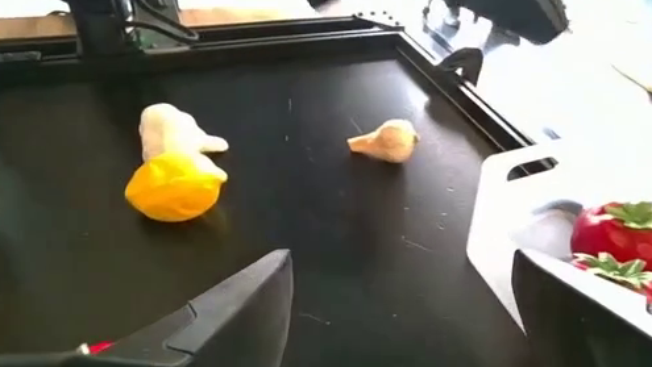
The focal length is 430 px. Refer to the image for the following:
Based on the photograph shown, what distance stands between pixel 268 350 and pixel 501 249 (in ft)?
0.800

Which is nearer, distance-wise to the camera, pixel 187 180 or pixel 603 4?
pixel 187 180

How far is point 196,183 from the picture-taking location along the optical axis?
326 mm

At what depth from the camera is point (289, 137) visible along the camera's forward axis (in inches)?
17.22

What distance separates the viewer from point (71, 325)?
0.917 feet

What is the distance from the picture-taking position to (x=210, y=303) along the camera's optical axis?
76mm

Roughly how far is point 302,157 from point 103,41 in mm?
264

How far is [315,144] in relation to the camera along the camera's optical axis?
432mm

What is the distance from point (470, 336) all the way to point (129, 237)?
0.258 metres

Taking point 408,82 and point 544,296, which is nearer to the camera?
point 544,296

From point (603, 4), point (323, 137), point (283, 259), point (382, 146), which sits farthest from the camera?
point (603, 4)

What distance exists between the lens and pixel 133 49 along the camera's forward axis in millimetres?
508

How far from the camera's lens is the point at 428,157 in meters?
0.425

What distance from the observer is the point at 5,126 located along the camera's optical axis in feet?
1.405

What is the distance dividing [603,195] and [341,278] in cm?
22.7

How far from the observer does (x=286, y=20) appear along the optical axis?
2.012 feet

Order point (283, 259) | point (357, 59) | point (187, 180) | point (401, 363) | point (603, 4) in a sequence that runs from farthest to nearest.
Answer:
point (603, 4), point (357, 59), point (187, 180), point (401, 363), point (283, 259)

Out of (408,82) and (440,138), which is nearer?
(440,138)

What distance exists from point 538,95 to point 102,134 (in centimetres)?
237.1

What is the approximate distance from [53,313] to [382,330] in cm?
21.1

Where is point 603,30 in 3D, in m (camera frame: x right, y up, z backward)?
(2.087, 1.153, -3.020)

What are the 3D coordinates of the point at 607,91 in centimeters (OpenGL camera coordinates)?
(165.9, 54.6, -235.9)

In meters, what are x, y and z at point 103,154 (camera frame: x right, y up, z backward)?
(-0.198, 0.026, -0.405)
